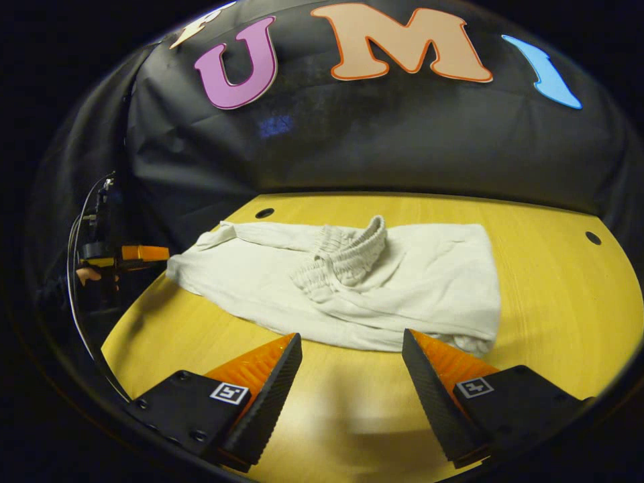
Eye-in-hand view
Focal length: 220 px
Prompt: How far off is the point at (297, 276) from the waist at (347, 251)?
Response: 74 mm

Prompt: How far off is the point at (349, 172) from the point at (210, 212)?
Response: 505 mm

Prompt: How far off is the point at (344, 216) from the point at (457, 143)?
Response: 321 mm

